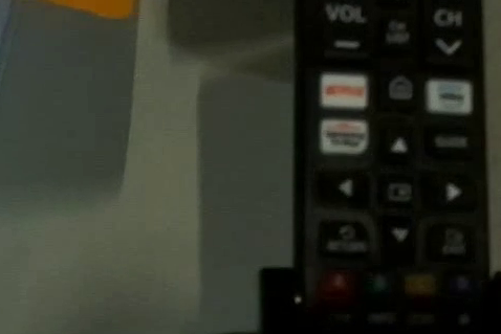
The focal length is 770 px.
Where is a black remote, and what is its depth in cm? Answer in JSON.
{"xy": [393, 184], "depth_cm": 16.1}
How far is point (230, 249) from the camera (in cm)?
36.2
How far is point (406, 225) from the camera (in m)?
0.160
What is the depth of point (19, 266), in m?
0.552
